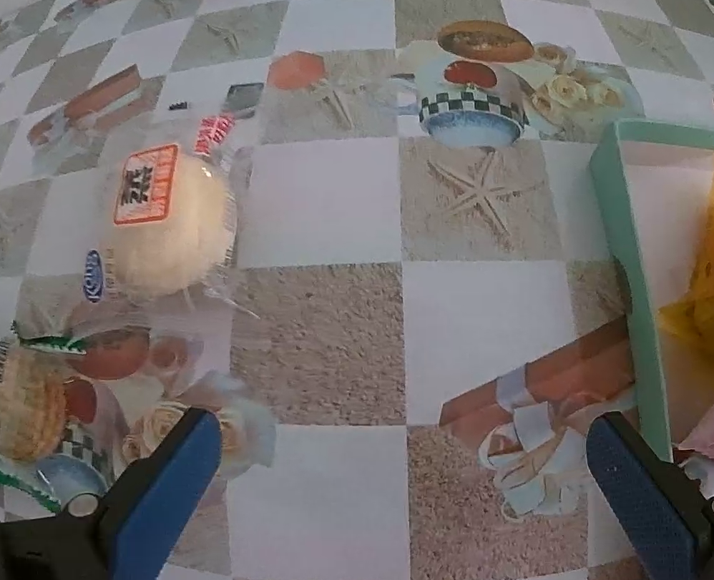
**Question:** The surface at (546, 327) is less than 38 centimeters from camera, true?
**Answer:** Yep

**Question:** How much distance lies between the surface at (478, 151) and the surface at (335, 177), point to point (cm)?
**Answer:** About 6.5 centimeters apart.

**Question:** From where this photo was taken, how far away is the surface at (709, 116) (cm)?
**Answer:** Approximately 18.0 centimeters.

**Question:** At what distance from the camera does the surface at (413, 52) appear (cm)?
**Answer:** Looks like 20.7 centimeters.

